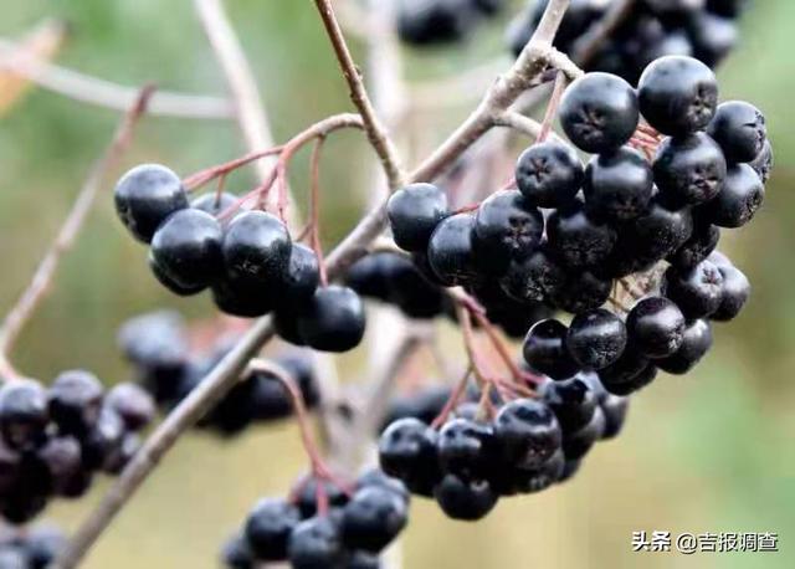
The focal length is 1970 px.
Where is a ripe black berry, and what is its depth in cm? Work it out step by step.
Pixel: (189, 249)
Opposite edges: (186, 209), (191, 288)
Span in the image = √((191 - 186)² + (288 - 209)²) = 79 px
Physical span ≈ 1.0 cm
Distance from the camera = focal length × physical span / span in the image = 1970 × 1.0 / 79 = 24.9 cm
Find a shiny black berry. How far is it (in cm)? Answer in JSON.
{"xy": [599, 112], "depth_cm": 23.3}
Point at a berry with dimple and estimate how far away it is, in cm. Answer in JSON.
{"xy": [506, 229], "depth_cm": 23.8}
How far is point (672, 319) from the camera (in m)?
0.246
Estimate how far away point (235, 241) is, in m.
0.253
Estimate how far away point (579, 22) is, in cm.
33.4
